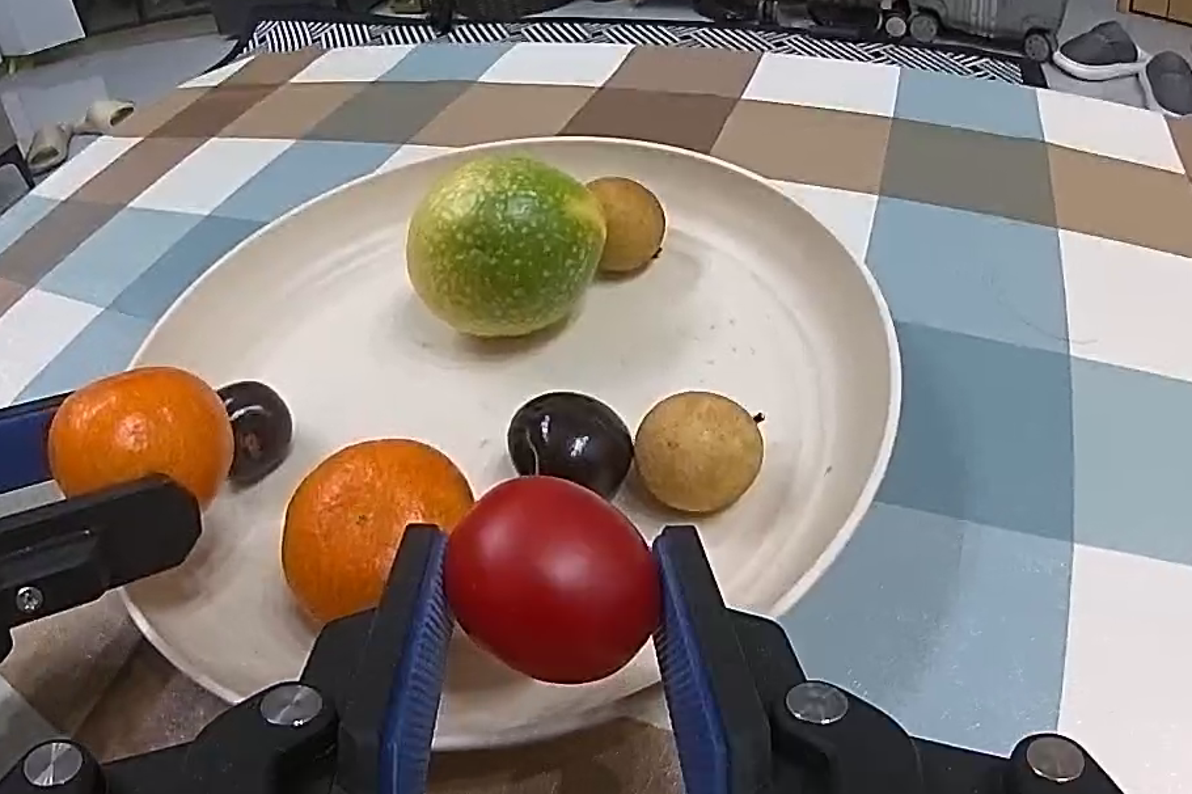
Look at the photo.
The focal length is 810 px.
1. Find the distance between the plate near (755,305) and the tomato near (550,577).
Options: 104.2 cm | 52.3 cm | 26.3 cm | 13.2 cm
13.2 cm
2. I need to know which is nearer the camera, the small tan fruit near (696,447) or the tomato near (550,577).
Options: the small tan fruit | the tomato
the tomato
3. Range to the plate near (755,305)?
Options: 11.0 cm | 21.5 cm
21.5 cm
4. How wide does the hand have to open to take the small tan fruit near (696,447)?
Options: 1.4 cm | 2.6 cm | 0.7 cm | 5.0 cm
2.6 cm
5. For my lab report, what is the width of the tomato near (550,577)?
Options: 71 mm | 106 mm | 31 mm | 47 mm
31 mm
